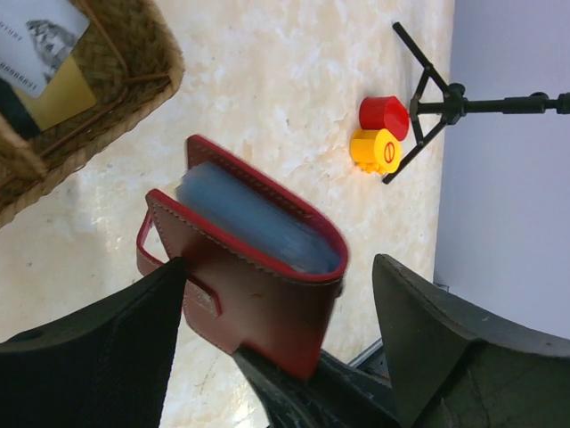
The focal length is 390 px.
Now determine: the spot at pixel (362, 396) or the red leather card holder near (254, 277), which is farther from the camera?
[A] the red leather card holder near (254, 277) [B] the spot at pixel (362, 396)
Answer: [B] the spot at pixel (362, 396)
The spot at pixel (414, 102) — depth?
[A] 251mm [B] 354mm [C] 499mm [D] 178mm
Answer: [C] 499mm
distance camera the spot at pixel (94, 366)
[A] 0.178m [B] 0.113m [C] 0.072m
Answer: [C] 0.072m
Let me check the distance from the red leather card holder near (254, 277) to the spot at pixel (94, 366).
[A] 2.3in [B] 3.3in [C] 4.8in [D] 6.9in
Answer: [A] 2.3in
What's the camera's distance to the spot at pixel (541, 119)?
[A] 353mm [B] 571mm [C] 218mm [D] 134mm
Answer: [B] 571mm
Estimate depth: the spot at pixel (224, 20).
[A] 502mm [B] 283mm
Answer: [B] 283mm
